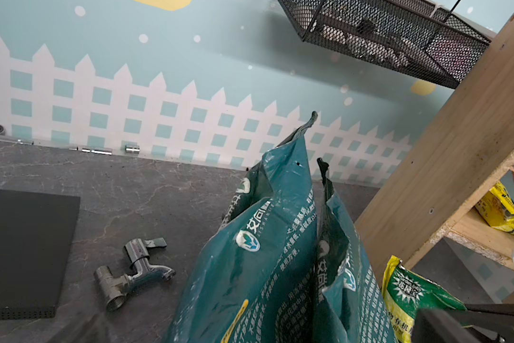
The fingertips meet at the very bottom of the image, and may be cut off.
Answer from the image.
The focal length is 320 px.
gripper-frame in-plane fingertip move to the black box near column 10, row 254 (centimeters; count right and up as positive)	(-29, -19)
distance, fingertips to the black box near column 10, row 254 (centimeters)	41
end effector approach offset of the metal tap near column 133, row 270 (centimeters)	26
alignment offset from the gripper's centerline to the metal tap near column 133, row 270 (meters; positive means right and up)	(-0.17, -0.25)
